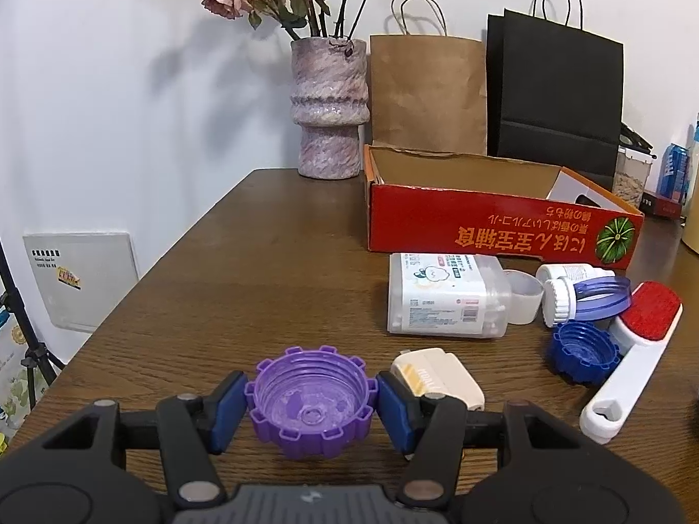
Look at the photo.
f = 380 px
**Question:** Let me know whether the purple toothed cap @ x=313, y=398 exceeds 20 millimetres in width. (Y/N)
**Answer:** Y.

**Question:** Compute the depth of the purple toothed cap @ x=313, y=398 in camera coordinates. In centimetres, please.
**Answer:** About 14.6 centimetres.

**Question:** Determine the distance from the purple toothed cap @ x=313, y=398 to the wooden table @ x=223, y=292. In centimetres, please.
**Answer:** About 18.9 centimetres.

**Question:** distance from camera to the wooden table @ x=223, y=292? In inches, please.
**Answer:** About 12.4 inches.

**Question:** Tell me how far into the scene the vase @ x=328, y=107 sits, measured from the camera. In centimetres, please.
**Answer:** About 54.8 centimetres.

